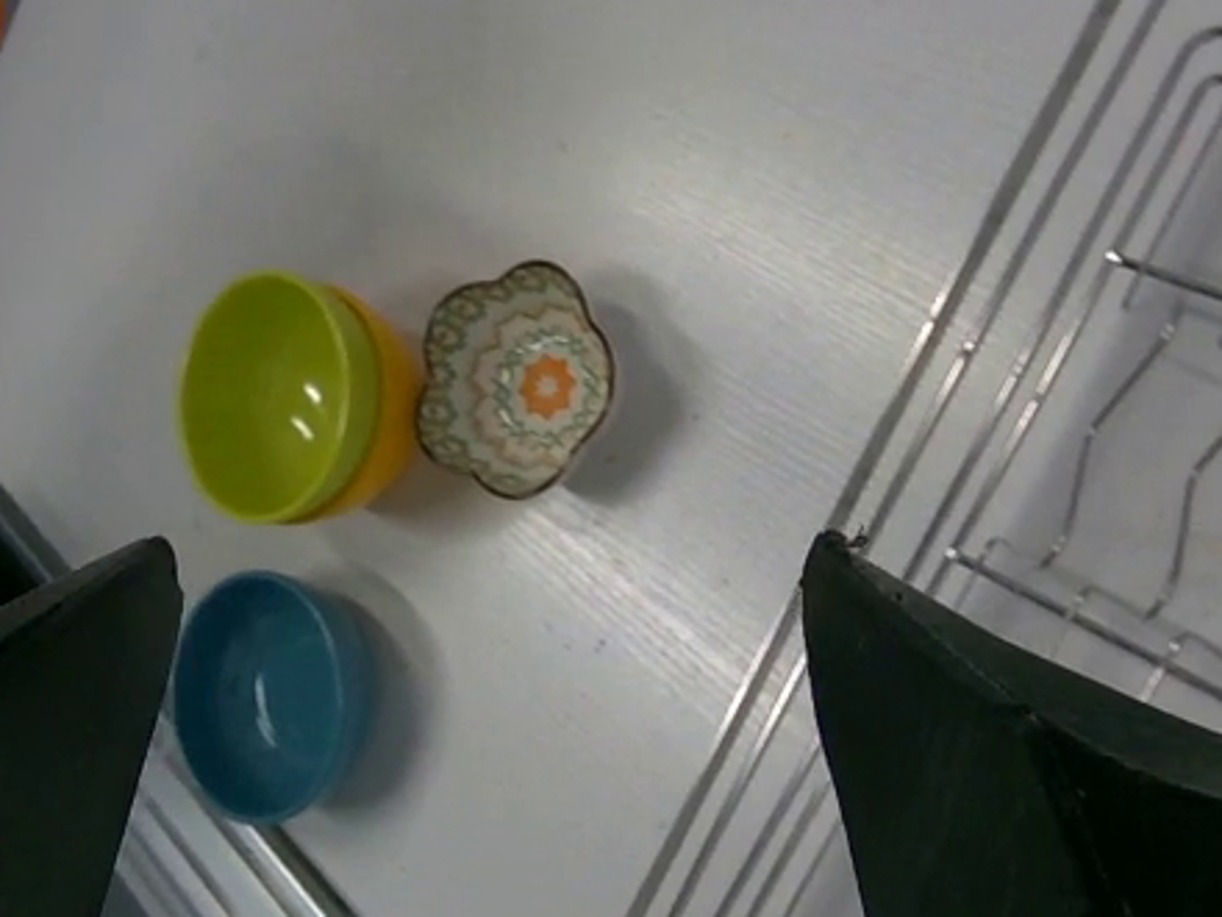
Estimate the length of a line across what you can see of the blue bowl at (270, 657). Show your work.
Physical span ≈ 11.5 cm
Opposite edges: (273, 573), (273, 821)
Span in pixels = 821 − 573 = 248 px
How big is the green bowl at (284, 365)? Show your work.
Physical span ≈ 11.1 cm
Opposite edges: (280, 273), (280, 521)
Span in pixels = 521 − 273 = 248 px
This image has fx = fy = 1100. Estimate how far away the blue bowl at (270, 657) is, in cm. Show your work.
Distance = focal length × physical span ÷ span in pixels = 1100 × 11.5 ÷ 248 = 51.0 cm
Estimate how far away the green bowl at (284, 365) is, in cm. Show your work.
Distance = focal length × physical span ÷ span in pixels = 1100 × 11.1 ÷ 248 = 49.2 cm
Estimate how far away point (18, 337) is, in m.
0.731
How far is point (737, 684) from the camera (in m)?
0.425
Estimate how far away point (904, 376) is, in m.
0.397
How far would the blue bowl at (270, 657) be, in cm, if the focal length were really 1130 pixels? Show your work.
Distance = focal length × physical span ÷ span in pixels = 1130 × 11.5 ÷ 248 = 52.4 cm
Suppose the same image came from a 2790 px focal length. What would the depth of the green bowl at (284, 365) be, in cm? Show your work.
Distance = focal length × physical span ÷ span in pixels = 2790 × 11.1 ÷ 248 = 124.9 cm
